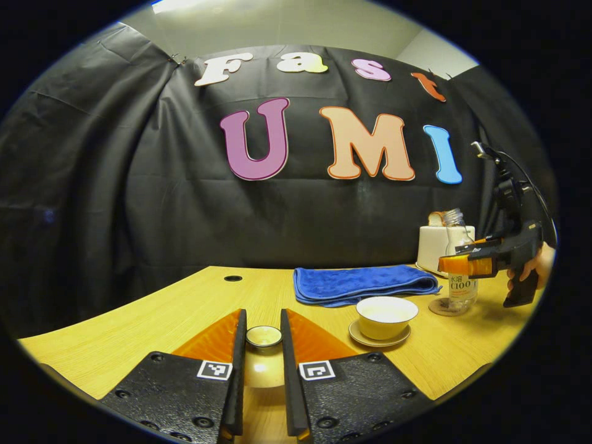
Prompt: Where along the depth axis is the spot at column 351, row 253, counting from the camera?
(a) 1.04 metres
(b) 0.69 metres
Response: (b) 0.69 metres

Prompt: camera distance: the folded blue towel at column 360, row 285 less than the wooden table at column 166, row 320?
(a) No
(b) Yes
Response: (a) No

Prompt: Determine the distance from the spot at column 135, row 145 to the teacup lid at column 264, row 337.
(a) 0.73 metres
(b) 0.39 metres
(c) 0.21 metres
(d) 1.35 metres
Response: (a) 0.73 metres

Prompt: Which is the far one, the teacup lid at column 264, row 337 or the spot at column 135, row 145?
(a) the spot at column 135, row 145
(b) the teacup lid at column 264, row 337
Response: (a) the spot at column 135, row 145

